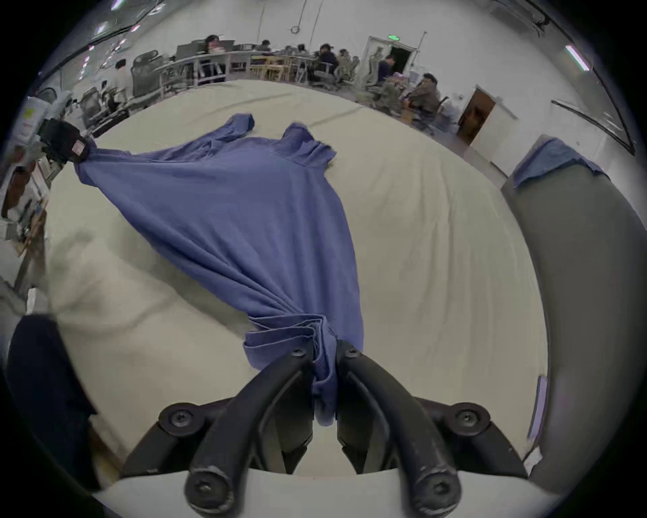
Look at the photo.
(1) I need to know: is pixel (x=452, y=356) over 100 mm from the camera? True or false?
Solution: true
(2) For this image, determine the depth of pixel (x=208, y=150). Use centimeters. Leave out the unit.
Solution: 25
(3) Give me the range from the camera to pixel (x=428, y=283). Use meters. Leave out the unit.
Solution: 0.26
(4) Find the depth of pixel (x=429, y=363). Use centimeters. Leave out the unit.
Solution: 20
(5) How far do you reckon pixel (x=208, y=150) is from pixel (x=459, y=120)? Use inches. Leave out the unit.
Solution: 295
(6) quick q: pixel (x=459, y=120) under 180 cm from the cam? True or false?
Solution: false
